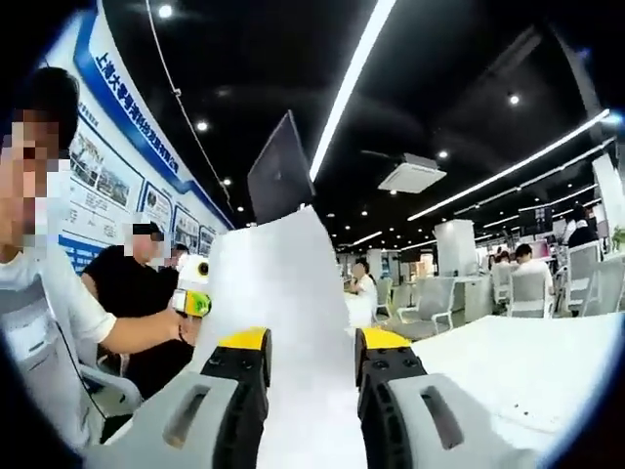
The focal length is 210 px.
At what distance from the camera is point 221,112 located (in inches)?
81.93

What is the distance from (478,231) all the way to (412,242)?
2.825 m

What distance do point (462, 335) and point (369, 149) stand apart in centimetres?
294.5

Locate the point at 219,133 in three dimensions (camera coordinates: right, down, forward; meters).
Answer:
(-1.343, -1.500, 2.471)

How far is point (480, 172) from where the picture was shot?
2952mm

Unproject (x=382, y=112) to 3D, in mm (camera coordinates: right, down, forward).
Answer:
(868, -1556, 2122)

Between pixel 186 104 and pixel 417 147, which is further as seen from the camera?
pixel 417 147

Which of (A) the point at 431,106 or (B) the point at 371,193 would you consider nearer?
(A) the point at 431,106

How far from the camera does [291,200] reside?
0.771 meters

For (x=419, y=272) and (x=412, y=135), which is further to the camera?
(x=419, y=272)

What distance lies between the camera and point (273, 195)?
2.935 feet

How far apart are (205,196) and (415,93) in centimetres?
384.7

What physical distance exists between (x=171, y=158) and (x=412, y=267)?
5.527 m

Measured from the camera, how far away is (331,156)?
3132 mm

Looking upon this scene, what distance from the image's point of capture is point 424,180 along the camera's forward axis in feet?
9.953

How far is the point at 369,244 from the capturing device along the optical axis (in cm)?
543.4

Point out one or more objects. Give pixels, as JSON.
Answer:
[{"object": "bench", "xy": [527, 366]}, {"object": "raised paper", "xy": [278, 293]}]

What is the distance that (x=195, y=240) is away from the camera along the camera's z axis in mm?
3160
